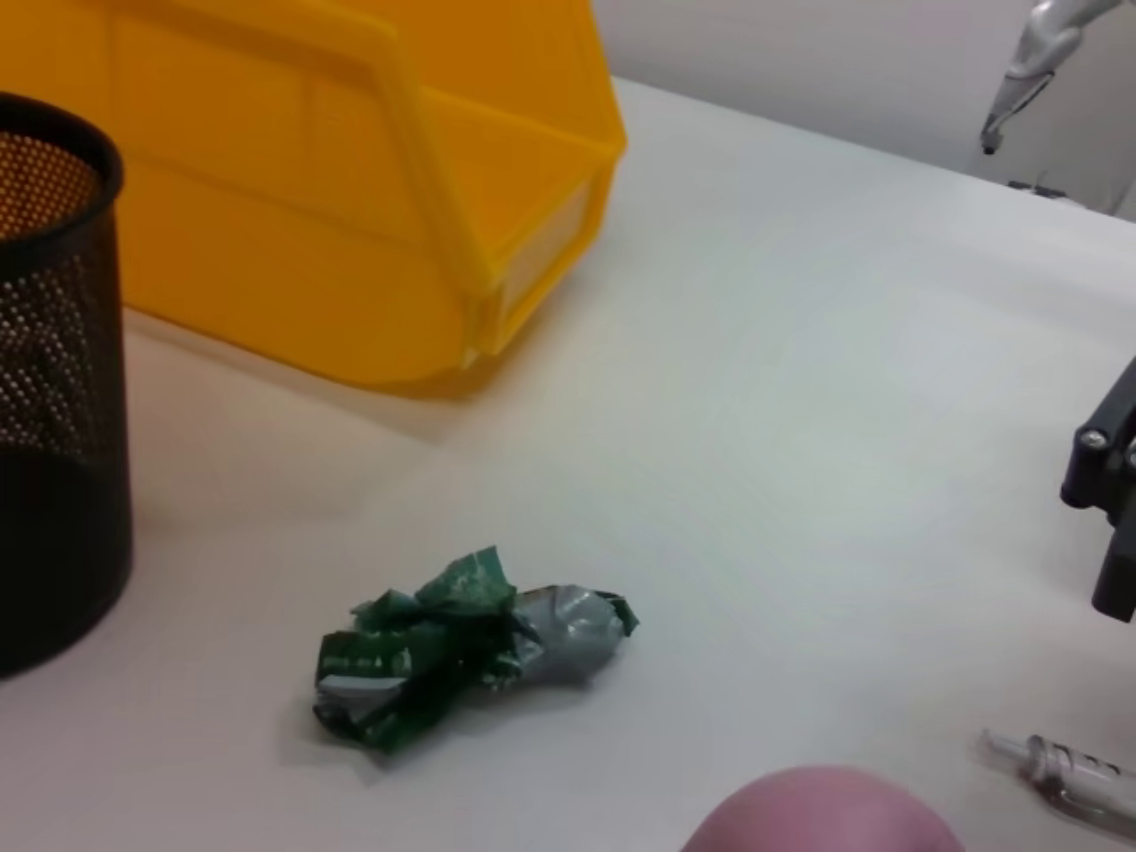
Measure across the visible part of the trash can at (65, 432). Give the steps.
Physical size ≈ 12.0 cm
Opposite edges: (65, 114), (65, 646)
Size in pixels = 646 - 114 = 532 px
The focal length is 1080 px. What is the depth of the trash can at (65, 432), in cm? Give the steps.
Distance = focal length * physical size / size in pixels = 1080 * 12.0 / 532 = 24.4 cm
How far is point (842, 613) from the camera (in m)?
0.308
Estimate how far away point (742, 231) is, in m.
0.517
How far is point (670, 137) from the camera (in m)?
0.609
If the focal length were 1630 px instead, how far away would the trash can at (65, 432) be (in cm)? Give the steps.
Distance = focal length * physical size / size in pixels = 1630 * 12.0 / 532 = 36.8 cm
